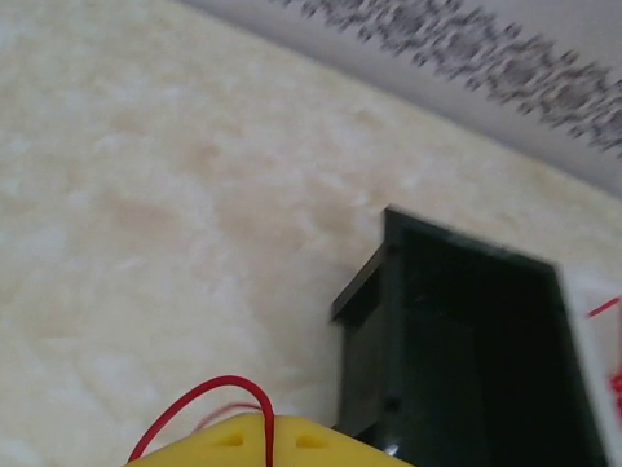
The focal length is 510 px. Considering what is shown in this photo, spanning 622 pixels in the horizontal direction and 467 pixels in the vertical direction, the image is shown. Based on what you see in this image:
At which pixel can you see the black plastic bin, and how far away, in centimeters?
(455, 356), 35.5 centimeters

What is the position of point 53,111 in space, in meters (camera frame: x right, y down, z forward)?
(-0.187, -0.089, 0.358)

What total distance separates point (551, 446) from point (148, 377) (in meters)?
0.22

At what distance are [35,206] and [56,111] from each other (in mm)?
90

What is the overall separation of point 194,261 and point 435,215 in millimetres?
220

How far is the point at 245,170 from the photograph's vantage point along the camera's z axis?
15.49 inches

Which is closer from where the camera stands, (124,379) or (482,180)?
(124,379)

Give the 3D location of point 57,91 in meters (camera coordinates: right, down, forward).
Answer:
(-0.191, -0.108, 0.372)

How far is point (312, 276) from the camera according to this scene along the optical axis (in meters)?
0.35

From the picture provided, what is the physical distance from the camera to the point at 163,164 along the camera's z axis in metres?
0.37

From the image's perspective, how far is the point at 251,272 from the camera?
13.26 inches

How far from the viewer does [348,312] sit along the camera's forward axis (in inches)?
12.72

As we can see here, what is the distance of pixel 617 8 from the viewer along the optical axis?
463 millimetres

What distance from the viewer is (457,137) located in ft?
1.76

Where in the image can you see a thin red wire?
[184, 402]

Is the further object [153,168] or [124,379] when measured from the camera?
[153,168]

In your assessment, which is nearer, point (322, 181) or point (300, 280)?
point (300, 280)

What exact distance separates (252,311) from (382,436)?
128 millimetres

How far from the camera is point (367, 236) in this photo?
39.9 cm
